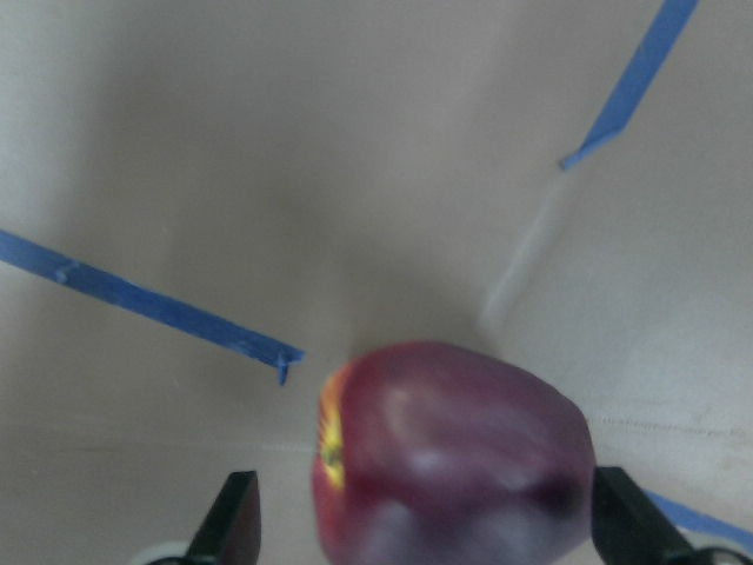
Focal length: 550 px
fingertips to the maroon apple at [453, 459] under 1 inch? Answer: yes
